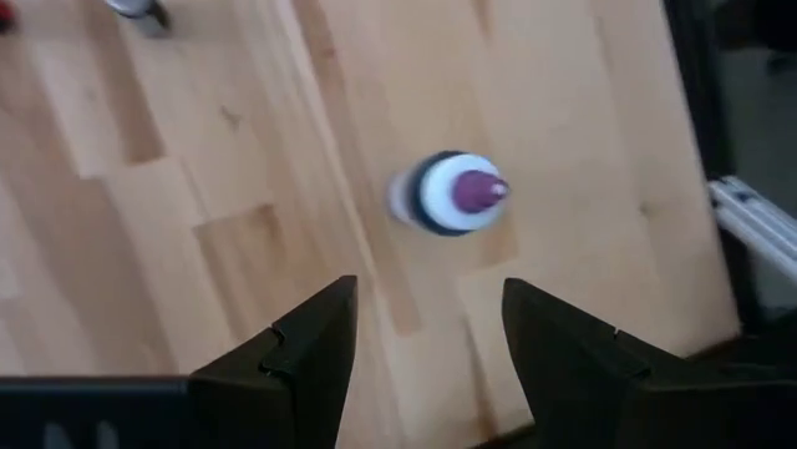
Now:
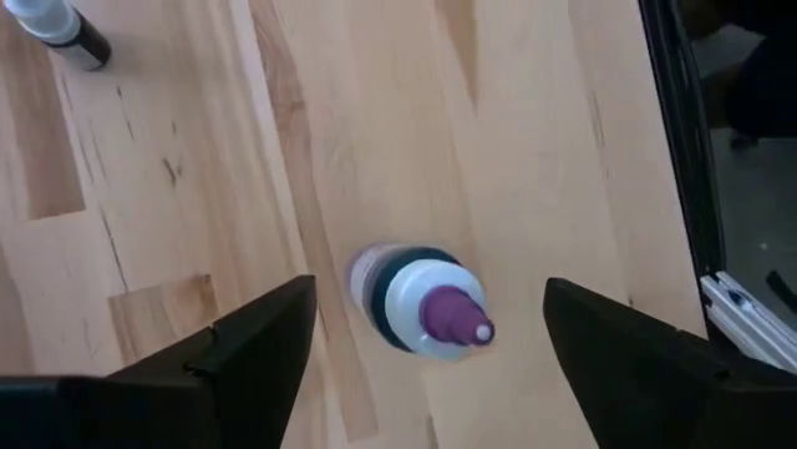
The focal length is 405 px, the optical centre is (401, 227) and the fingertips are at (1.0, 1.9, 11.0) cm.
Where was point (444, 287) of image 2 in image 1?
[467, 172]
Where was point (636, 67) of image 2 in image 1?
out of view
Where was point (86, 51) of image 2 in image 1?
[156, 20]
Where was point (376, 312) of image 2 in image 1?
[415, 204]
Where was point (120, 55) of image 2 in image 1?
[178, 21]
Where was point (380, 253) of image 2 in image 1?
[411, 168]
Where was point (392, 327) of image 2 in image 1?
[429, 214]
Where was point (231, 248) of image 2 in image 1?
[286, 180]
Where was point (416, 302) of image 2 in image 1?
[445, 187]
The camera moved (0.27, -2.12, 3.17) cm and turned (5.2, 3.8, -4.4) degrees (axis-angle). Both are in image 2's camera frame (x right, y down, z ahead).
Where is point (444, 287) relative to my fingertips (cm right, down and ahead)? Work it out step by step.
In image 1: (467, 172)
Lens distortion: small
With the camera's turn undone = (467, 172) rotated by (-5.2, -3.8, 4.4) degrees = (442, 213)
Disparity in y = 213 - 287 = -74 px
Pixels from centre = 213 - 227 = -14 px
Depth = (focal length · move down - pixels from centre · move ahead) / disparity = (405 · (-2.12) - (-14) · 3.17) / (-74) = (-858.6 - (-44.38)) / (-74) = -814.22 / (-74) = 11.0 cm
Right of the camera = (x - centre x) · depth / focal length = (444 - 401) · 11.0 / 405 = 1.2 cm
Down from the camera = (y - centre y) · depth / focal length = (287 - 227) · 11.0 / 405 = 1.6 cm
From the fingertips = (right, down, depth) - fingertips = (1.2, 1.6, 11.0) - (1.0, 1.9, 11.0) = (0.2, -0.3, 0.0) cm
Between the fingers? yes
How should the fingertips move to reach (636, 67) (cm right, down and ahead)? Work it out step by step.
In image 1: out of view, so can't triangulate
Depth ≈ 24.1 cm
Right of the camera ≈ 14.2 cm
Down from the camera ≈ -9.6 cm
From the fingertips = (right, down, depth) - fingertips = (14.2, -9.6, 24.1) - (1.0, 1.9, 11.0) = (13.2, -11.5, 13.1) cm
Between the fingers? no
